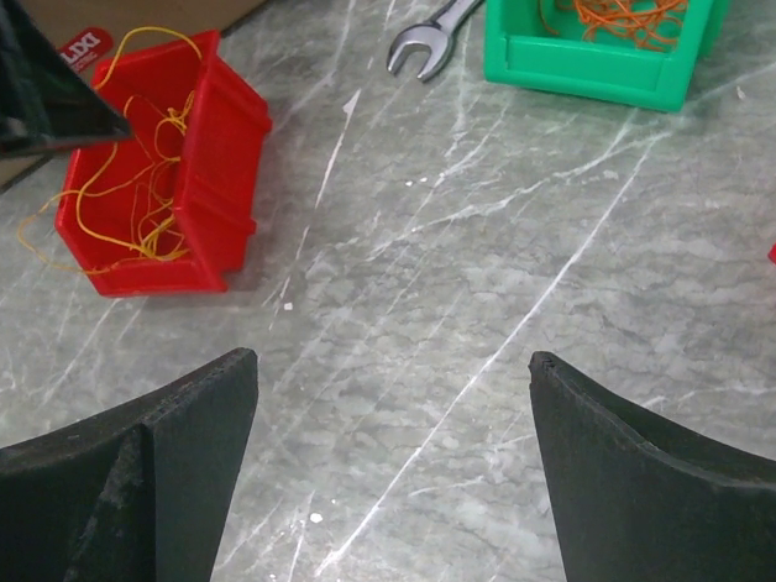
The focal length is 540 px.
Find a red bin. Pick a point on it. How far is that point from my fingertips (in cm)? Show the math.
Where the fingertips would meet: at (390, 361), depth: about 14.9 cm
Red bin: at (206, 179), depth: about 36.7 cm
Forward = object depth - fingertip depth = 36.7 - 14.9 = 21.8 cm
Right of the fingertips: about -13.5 cm
Down from the fingertips: about -9.7 cm
Distance = sqrt(forward^2 + right^2 + down^2) = sqrt(21.8^2 + (-13.5)^2 + (-9.7)^2) = 27.4 cm
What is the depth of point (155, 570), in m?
0.091
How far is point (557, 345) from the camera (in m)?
0.307
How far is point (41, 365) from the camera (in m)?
0.463
